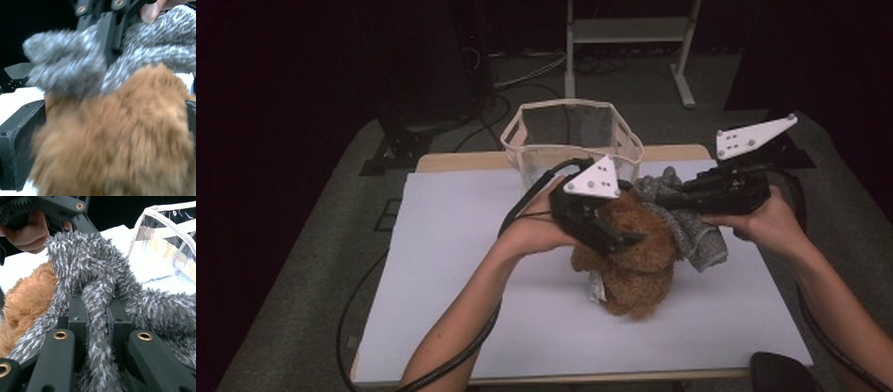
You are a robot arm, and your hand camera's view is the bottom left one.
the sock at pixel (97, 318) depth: 8cm
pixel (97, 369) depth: 7cm
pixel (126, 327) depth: 8cm
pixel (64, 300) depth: 10cm
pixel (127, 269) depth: 12cm
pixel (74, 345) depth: 6cm
